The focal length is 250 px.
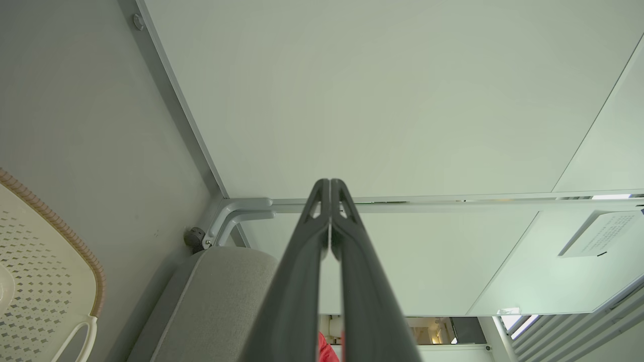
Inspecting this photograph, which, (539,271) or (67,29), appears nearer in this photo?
(67,29)

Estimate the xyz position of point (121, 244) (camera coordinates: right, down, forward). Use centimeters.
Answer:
(-43.0, 15.0, 51.4)

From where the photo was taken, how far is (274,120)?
66.5 cm

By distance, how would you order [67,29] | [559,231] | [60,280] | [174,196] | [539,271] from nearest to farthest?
[60,280] < [67,29] < [174,196] < [559,231] < [539,271]

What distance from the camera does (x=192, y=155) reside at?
0.776 meters

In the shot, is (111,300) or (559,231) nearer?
(111,300)

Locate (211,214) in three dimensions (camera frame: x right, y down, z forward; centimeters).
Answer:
(-39.4, 14.3, 87.4)

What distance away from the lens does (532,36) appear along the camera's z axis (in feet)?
1.628

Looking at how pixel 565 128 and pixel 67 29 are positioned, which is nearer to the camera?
pixel 67 29

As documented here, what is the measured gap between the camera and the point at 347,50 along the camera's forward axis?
0.544m

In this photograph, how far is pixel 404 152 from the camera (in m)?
0.714

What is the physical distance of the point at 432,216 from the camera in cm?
86.2

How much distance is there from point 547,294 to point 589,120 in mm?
1015

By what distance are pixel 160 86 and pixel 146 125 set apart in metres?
0.120

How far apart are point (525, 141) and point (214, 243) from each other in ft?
3.123

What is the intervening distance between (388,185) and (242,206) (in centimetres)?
50.4

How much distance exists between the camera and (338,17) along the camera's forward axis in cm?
50.4

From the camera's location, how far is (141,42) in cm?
58.2

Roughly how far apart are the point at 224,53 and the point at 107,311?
594 mm

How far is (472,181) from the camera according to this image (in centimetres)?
76.4

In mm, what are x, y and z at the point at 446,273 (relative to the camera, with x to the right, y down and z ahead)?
(551, 445, 1093)

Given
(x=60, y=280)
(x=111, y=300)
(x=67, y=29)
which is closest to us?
(x=60, y=280)

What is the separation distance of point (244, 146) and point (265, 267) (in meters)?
0.341
